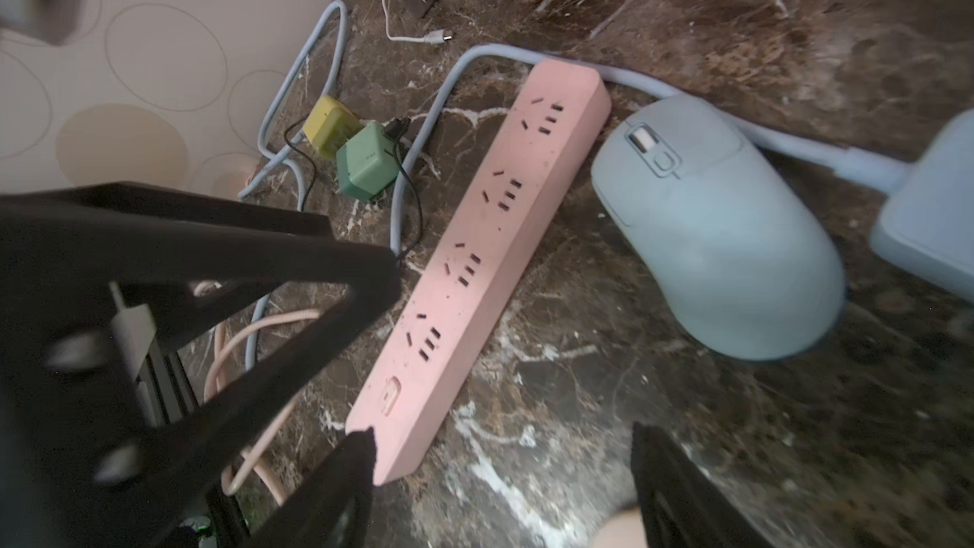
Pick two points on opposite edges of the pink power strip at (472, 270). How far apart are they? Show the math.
True size ≈ 4.8 cm
Opposite edges: (435, 250), (511, 291)
Size in pixels = √((511 − 435)² + (291 − 250)²) = 86 px
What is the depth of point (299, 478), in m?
0.271
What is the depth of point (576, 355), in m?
0.184
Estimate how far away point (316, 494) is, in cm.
6.9
